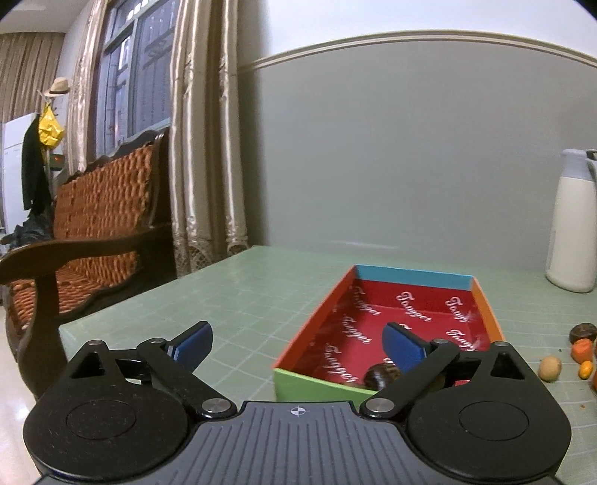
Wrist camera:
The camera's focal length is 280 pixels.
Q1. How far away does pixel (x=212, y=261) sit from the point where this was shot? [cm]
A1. 74.1 centimeters

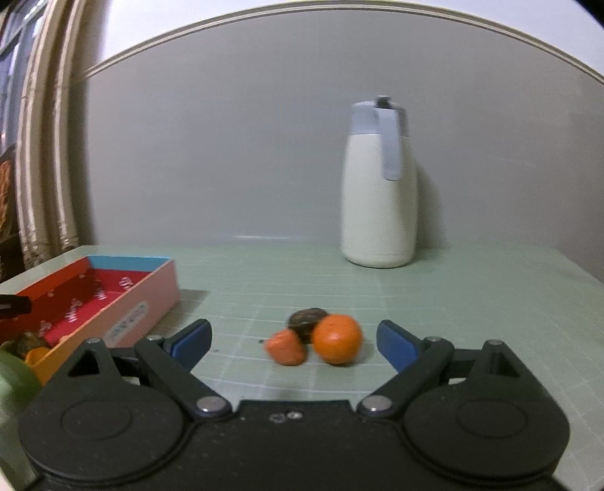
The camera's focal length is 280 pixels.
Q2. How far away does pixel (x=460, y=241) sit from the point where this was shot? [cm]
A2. 53.1 centimeters

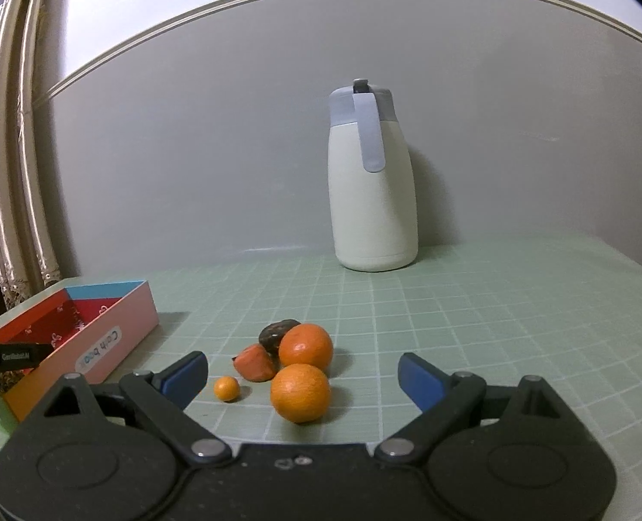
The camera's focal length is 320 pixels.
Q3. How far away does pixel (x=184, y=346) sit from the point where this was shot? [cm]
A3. 30.6 centimeters

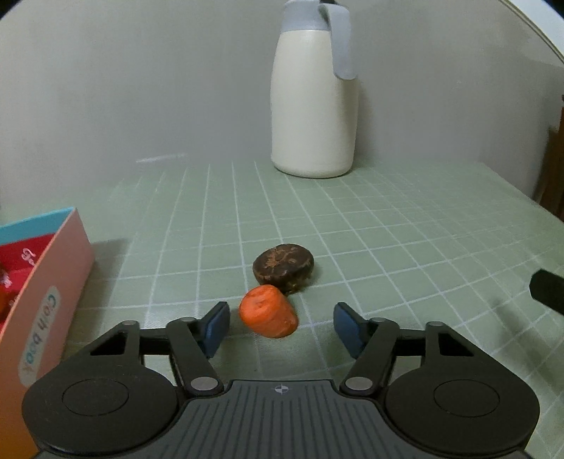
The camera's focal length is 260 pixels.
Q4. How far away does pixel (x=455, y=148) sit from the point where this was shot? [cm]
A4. 51.6 centimeters

